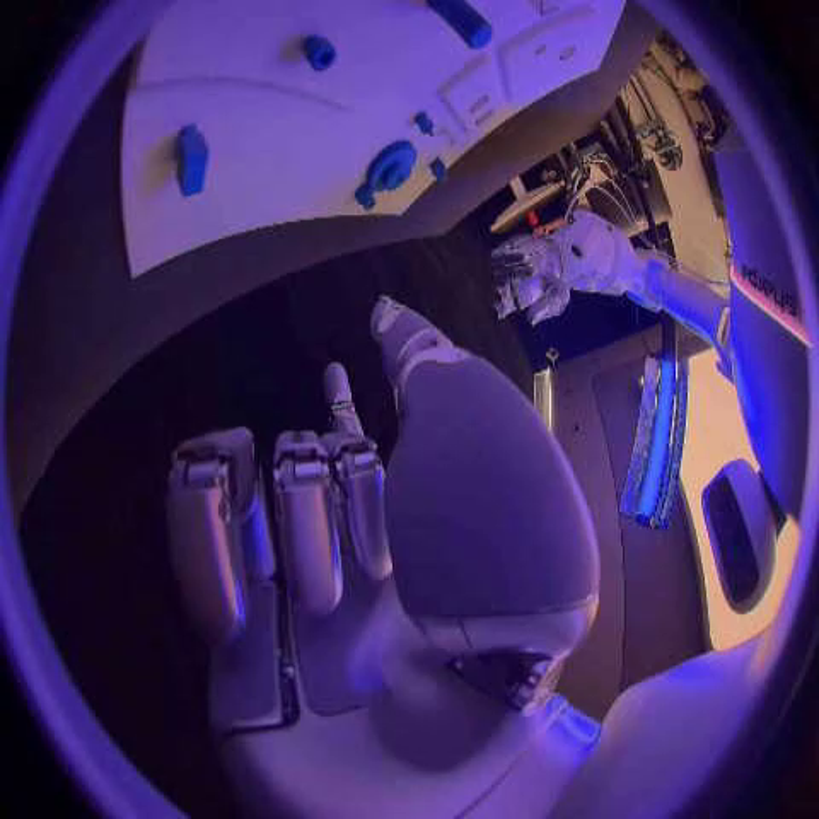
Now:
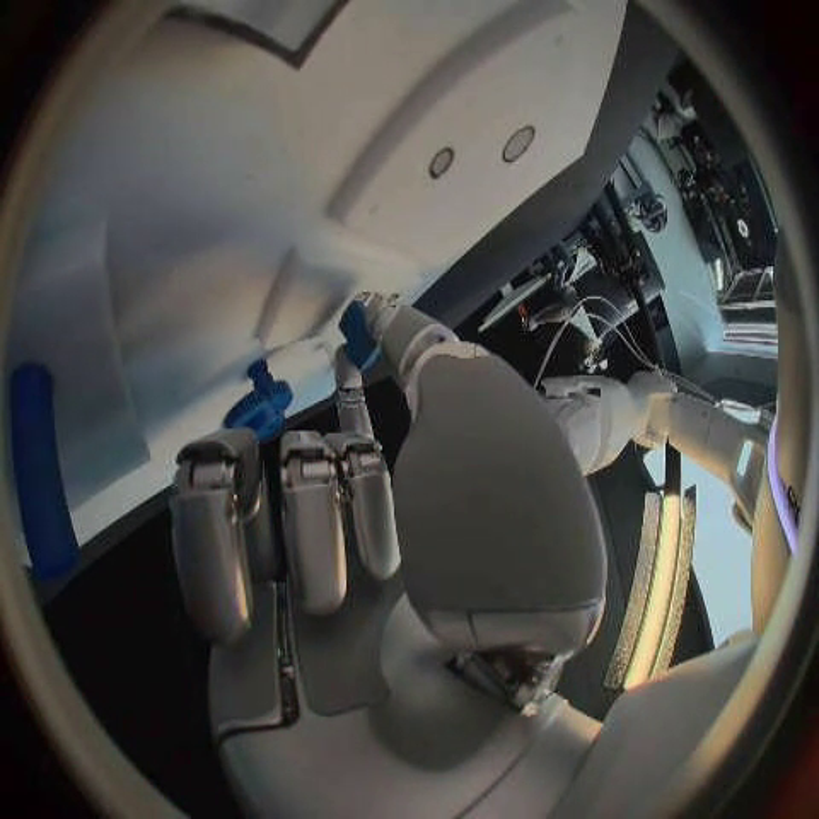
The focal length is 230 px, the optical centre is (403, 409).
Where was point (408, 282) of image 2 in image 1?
[494, 112]
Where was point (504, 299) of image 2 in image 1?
[516, 201]
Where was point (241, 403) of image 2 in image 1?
[393, 146]
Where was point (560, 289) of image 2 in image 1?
[572, 198]
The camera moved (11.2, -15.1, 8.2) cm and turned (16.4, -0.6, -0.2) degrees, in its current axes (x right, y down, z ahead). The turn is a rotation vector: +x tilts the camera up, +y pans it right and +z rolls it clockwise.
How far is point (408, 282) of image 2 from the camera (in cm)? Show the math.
In image 1: (494, 112)
Lens distortion: too large to triangulate
Depth ≈ 17.1 cm
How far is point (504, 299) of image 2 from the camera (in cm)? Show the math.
In image 1: (516, 201)
Lens distortion: too large to triangulate
Depth ≈ 139.2 cm
